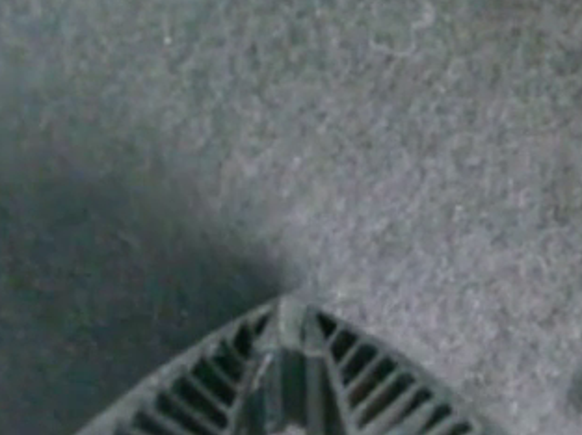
What depth does the camera see the surface at (x=164, y=47) at?
Close to 5.0 inches.
how far away is the surface at (x=296, y=67) from the camera in this shot
Around 5.1 inches.
What distance is the surface at (x=224, y=92) from the camera at?
The depth is 5.0 inches.
distance from camera to the surface at (x=179, y=34)?
Its depth is about 5.0 inches.
What is the distance between the camera and the surface at (x=415, y=237)?
The camera is 5.3 inches from the surface at (x=415, y=237).
How far does the surface at (x=224, y=92) sit from the surface at (x=296, y=67)?
They're about 0.5 inches apart.
